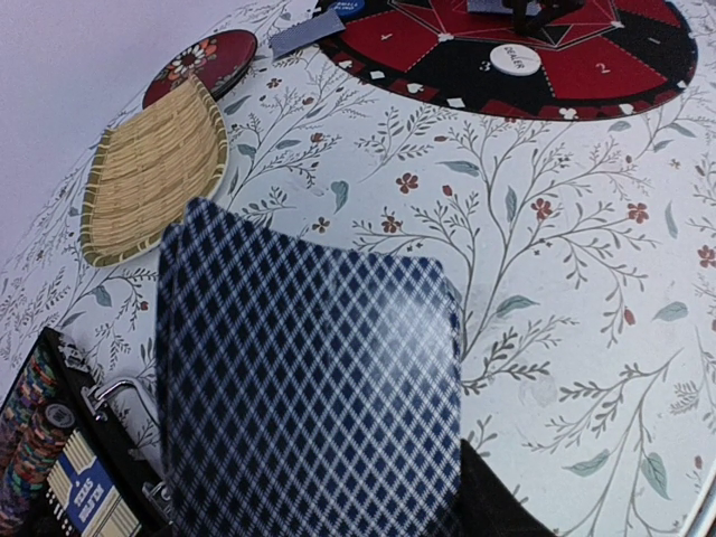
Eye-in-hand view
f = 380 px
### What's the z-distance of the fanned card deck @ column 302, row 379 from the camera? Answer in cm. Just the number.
6.4

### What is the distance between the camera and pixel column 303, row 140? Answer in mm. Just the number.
308

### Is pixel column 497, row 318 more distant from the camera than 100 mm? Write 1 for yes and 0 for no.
1

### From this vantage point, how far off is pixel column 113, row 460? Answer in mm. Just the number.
190

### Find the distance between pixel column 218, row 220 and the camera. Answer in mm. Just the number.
64

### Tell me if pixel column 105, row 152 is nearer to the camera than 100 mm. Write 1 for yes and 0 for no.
0

